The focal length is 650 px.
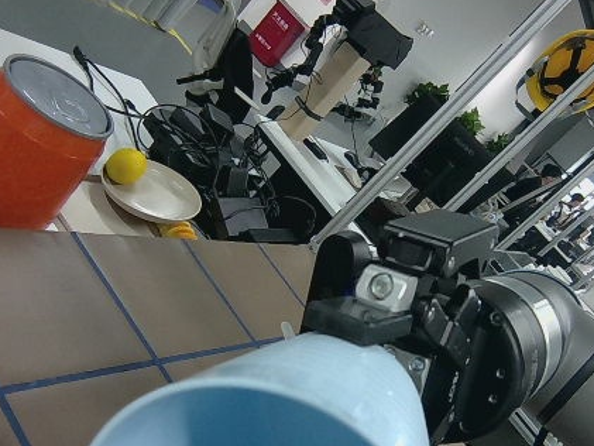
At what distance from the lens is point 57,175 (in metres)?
0.90

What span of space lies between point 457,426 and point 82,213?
868 mm

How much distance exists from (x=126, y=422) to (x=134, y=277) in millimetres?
794

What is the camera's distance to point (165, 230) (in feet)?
3.96

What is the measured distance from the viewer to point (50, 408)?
70.3 cm

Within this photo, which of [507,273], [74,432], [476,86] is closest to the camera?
[507,273]

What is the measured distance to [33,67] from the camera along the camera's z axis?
2.966 ft

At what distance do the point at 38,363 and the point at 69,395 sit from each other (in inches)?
1.94

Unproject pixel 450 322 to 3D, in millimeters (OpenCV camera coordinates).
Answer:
(71, 46, 294)

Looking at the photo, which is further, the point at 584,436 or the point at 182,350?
the point at 182,350

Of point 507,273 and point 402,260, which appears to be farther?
point 507,273

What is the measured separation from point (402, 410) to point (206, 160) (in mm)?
1307

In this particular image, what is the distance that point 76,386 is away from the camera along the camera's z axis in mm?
749

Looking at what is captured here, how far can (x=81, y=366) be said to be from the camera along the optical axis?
30.47 inches

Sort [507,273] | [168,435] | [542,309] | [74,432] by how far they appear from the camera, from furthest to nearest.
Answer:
1. [74,432]
2. [507,273]
3. [542,309]
4. [168,435]

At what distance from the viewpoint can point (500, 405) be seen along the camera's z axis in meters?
0.32

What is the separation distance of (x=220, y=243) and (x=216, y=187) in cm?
28.3

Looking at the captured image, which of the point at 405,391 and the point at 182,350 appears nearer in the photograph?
the point at 405,391

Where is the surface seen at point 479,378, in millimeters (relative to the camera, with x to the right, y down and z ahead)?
(91, 78, 318)

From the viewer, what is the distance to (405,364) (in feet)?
0.92

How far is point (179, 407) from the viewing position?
0.19 metres

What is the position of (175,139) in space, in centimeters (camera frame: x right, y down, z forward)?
(-25.3, -17.6, 142.0)

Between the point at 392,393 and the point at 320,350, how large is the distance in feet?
0.09
